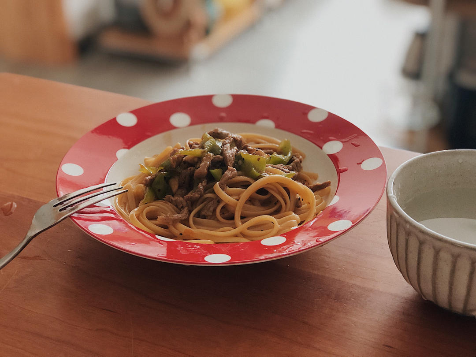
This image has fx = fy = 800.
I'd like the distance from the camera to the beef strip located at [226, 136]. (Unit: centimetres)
Around 59.3 centimetres.

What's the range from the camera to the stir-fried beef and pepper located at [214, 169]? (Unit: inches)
It's roughly 22.0 inches from the lens.

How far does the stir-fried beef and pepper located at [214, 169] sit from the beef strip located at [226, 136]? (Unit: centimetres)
Somewhere around 4.2 centimetres.

